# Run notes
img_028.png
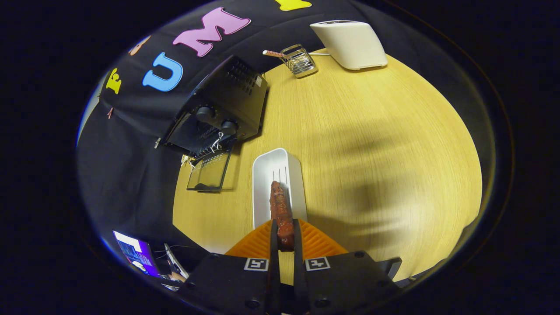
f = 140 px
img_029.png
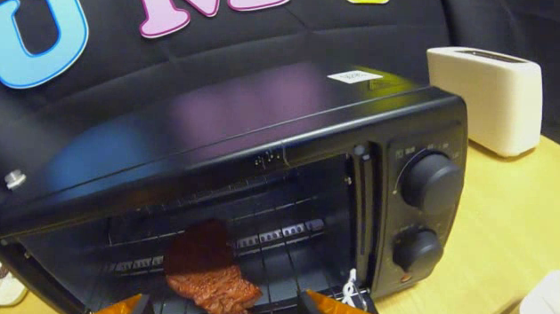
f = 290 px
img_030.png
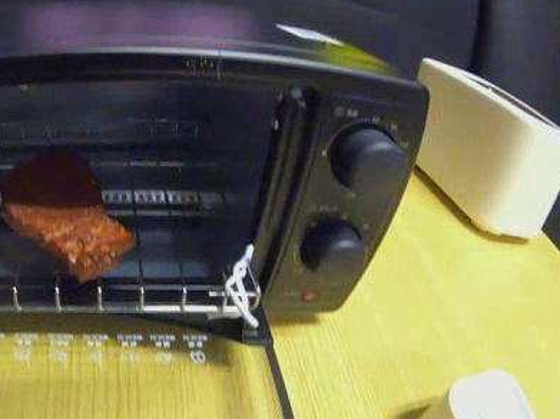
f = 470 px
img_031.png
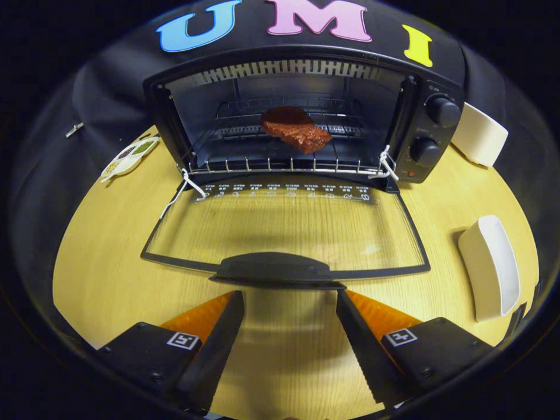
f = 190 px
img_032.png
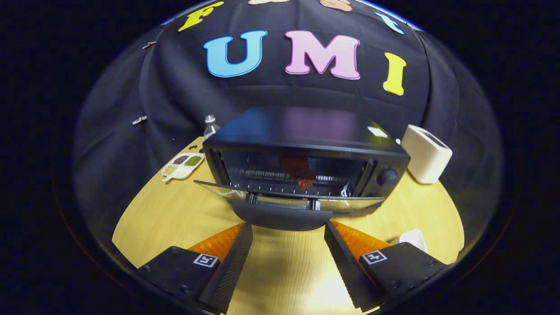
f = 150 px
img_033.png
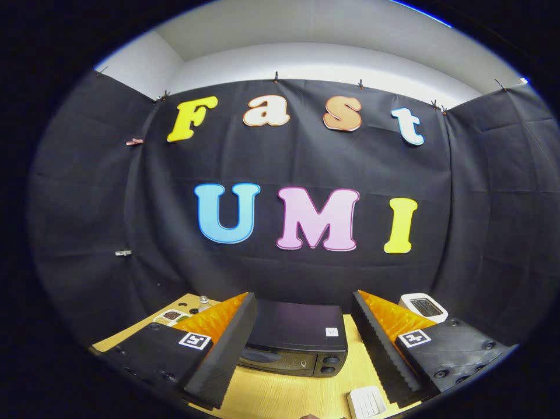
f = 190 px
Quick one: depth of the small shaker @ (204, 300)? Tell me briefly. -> 53 cm, roughly.
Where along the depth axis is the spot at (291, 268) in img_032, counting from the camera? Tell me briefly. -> 19 cm from the camera.
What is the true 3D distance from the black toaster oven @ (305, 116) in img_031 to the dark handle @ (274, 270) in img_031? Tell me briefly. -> Just about 19 cm.
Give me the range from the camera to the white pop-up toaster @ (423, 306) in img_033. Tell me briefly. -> The depth is 41 cm.
